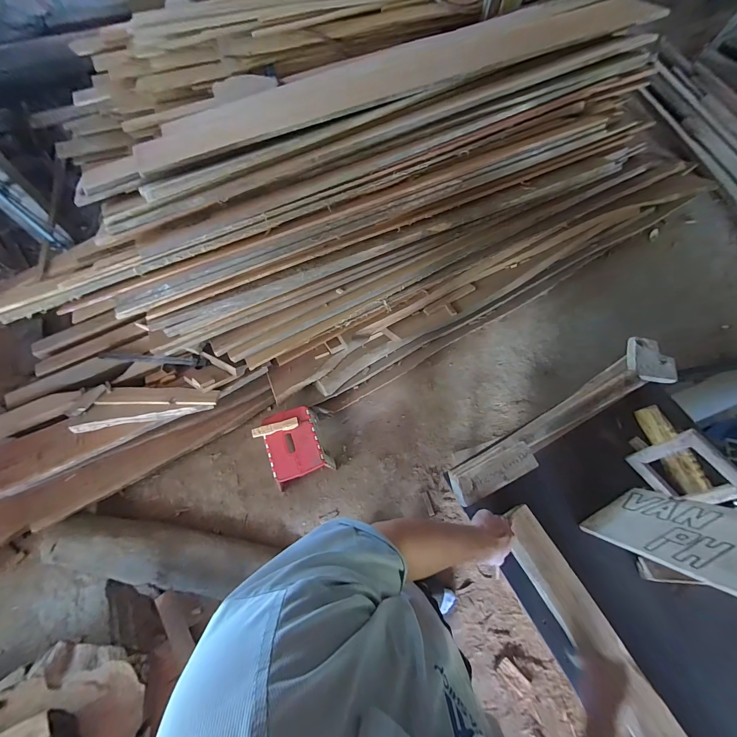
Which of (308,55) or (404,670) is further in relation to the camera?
(308,55)

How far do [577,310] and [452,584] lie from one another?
1.475m

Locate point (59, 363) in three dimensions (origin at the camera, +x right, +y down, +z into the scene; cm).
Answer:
(-132.3, -2.3, 141.0)

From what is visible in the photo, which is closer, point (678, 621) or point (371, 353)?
point (678, 621)

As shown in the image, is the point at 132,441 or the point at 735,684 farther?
the point at 132,441

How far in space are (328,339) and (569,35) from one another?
1.641 m

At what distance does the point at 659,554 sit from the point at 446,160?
1388mm

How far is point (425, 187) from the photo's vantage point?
51.49 inches

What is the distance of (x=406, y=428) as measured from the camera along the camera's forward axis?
1565 millimetres

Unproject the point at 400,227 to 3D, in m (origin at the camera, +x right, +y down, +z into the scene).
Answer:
(0.130, -0.574, 1.338)

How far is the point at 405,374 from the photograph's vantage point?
1.601m

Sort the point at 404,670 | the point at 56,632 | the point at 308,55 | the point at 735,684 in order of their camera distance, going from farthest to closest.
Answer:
the point at 308,55, the point at 56,632, the point at 735,684, the point at 404,670

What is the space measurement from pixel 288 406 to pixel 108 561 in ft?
2.875

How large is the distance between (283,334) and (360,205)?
1.957 ft

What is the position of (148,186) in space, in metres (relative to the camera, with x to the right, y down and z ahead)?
(-0.688, -0.572, 1.031)

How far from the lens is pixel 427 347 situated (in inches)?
63.20

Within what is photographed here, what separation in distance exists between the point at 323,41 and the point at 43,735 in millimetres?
2792

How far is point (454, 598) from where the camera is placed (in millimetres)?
1279

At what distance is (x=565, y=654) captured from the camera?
650 mm

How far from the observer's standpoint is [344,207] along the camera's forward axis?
125.9 cm

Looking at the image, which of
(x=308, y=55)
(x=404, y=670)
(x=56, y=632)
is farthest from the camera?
(x=308, y=55)

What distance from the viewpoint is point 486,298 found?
1.605m

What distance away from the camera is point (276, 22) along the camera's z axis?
1618mm
